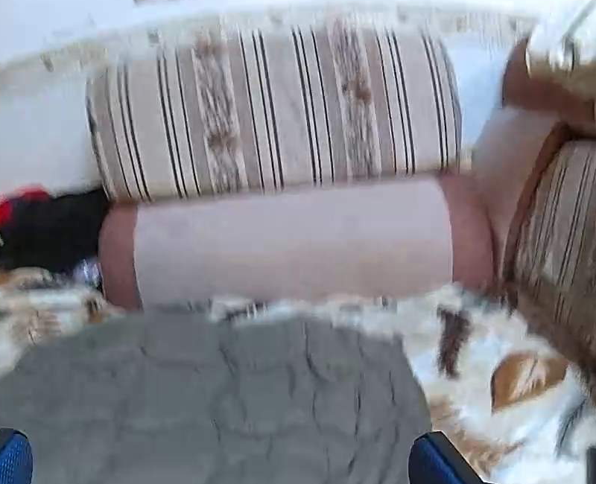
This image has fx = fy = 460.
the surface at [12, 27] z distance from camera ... 0.98 metres
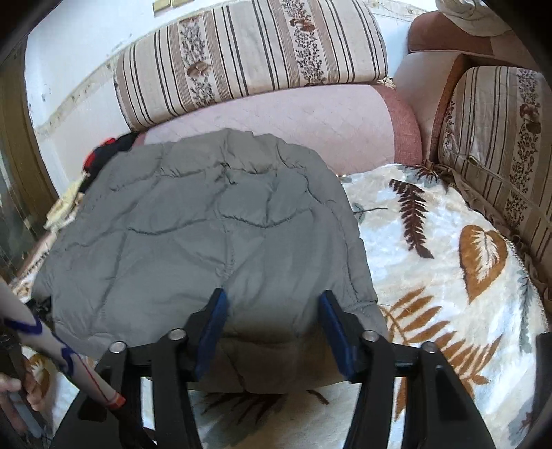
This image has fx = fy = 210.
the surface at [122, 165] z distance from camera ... 0.21 metres
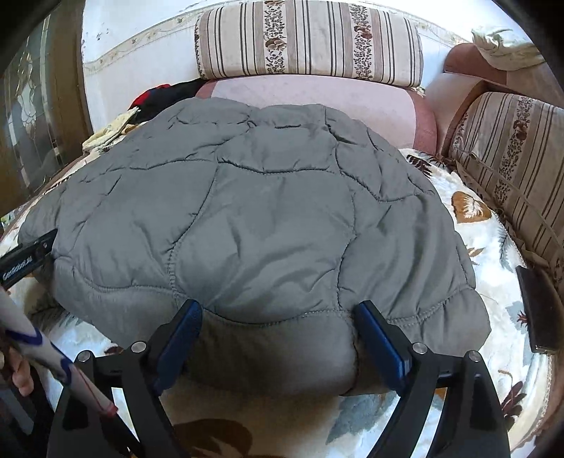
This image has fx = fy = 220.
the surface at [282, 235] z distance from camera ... 0.11 metres
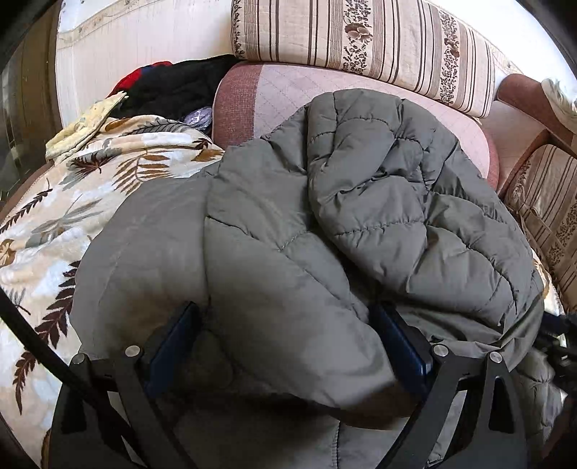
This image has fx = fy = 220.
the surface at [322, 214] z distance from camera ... 0.10 metres
